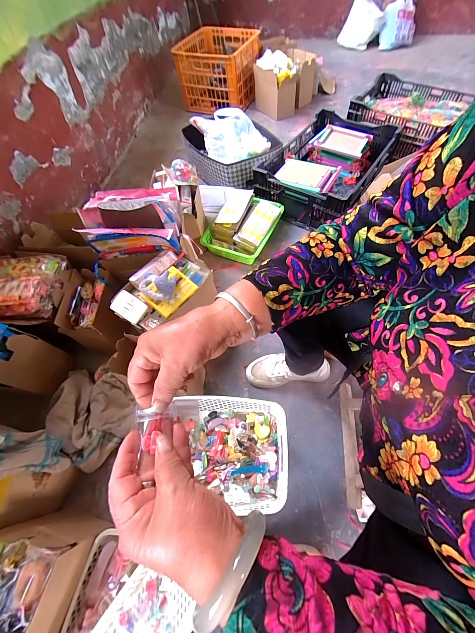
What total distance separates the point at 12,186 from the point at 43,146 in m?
0.237

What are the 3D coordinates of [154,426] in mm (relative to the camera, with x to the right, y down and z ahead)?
(-76, 104, 256)

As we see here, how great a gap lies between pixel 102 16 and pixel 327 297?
2162mm

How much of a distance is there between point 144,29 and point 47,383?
2.629 m

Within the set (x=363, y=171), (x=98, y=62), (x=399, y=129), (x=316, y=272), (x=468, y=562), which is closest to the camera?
(x=468, y=562)

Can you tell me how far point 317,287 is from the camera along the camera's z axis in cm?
29.2

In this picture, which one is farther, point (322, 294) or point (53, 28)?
point (53, 28)

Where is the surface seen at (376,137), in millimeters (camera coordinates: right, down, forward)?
(670, -850, 1147)

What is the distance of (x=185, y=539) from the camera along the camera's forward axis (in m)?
0.179

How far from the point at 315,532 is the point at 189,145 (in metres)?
1.502

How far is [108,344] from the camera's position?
0.816 m

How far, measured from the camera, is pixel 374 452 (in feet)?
1.059

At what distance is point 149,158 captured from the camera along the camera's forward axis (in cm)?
158.0

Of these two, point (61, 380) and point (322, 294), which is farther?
point (61, 380)

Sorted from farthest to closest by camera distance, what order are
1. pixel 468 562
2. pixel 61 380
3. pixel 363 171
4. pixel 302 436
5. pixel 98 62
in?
pixel 98 62, pixel 363 171, pixel 61 380, pixel 302 436, pixel 468 562

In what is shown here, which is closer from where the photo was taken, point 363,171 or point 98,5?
point 363,171

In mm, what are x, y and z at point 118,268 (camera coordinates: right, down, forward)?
(-352, -147, 822)

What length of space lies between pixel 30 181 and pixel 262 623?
1.341 meters

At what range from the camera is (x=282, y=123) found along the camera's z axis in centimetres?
156.7

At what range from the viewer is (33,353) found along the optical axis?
2.344 ft

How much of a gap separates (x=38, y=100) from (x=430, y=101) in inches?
69.27

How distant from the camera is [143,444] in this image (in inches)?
9.47

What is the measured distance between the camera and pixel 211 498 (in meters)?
0.201
